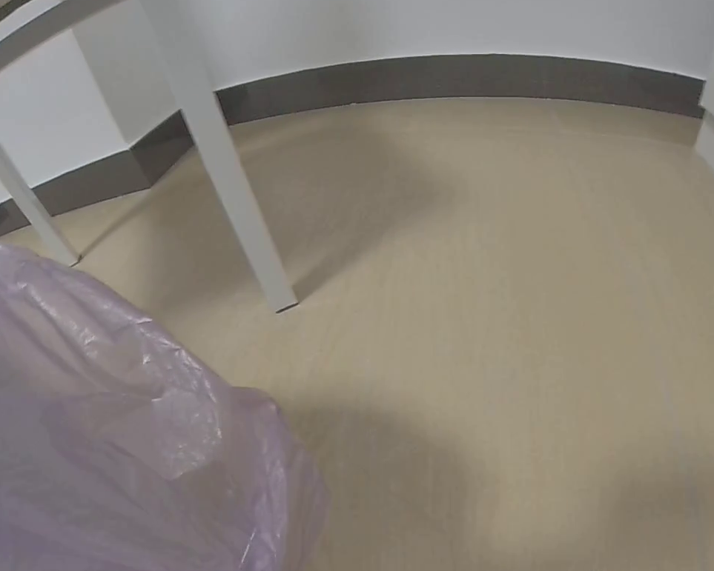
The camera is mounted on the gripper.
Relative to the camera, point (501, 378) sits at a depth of 11.6 inches.
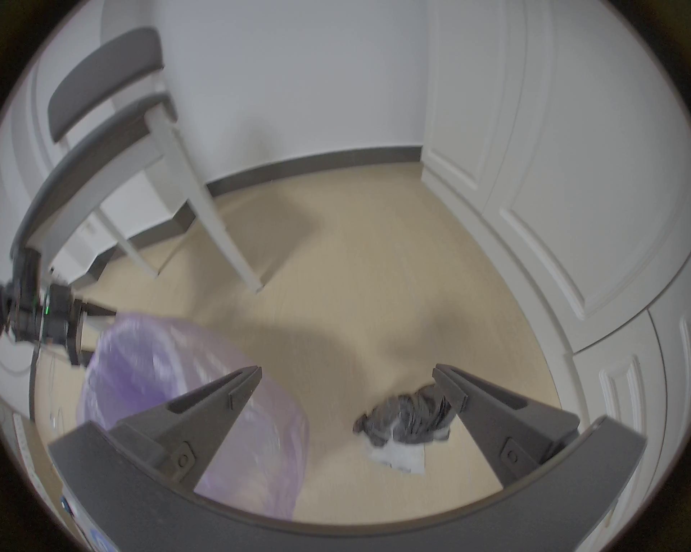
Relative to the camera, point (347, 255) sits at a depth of 19.2 inches.
